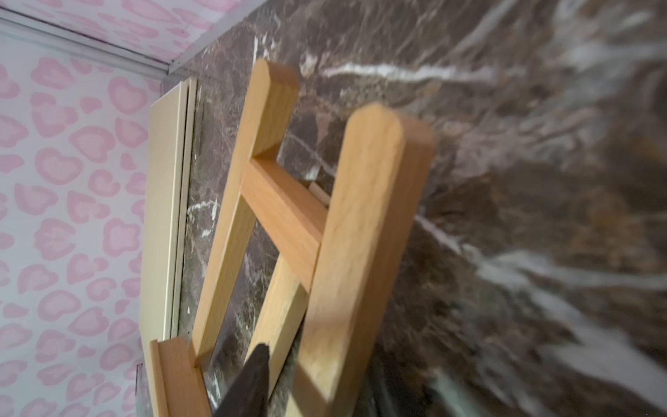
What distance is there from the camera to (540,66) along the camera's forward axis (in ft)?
0.224

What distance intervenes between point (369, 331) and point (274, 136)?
0.082 meters

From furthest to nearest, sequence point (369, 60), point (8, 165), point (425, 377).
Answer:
point (8, 165) → point (369, 60) → point (425, 377)

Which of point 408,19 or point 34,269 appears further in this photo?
point 34,269

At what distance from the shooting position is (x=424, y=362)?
0.288 feet

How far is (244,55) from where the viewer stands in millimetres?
205

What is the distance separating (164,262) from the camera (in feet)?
1.134

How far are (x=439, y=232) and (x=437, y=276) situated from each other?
0.043 ft

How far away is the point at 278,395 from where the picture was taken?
0.496 feet

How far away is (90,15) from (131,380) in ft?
2.693

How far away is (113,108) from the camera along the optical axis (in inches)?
21.23

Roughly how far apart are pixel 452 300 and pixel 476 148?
43 mm

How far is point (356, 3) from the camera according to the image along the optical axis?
0.116 meters

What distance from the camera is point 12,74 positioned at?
0.435 m

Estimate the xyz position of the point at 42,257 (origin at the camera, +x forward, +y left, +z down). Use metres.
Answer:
(0.520, 0.630, 0.098)

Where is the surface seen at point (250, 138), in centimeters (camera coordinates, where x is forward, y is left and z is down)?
(11.5, 3.8, -2.9)

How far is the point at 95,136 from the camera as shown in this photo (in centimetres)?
53.1

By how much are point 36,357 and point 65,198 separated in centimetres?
35.5

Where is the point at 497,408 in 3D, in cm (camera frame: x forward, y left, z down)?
(7.3, -4.3, 4.9)

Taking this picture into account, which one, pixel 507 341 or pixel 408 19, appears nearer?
pixel 507 341

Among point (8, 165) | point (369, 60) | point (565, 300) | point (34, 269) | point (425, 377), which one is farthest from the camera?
point (34, 269)

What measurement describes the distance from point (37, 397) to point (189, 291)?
0.667 m
